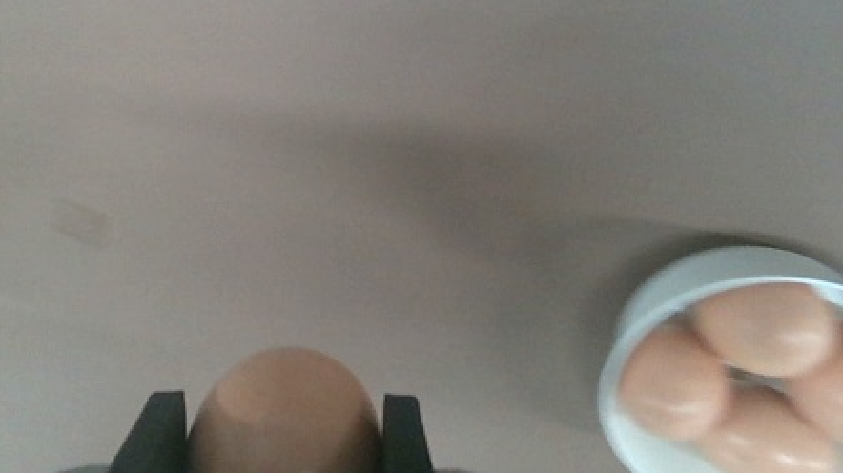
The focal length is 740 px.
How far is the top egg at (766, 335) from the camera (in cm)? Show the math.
Real span ~ 3.4 cm
Opposite edges: (766, 283), (766, 374)
Apparent span = 374 - 283 = 91 px
Depth = focal length * real span / apparent span = 740 * 3.4 / 91 = 27.6 cm
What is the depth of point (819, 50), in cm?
26.9
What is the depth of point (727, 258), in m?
0.292
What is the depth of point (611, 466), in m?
0.368
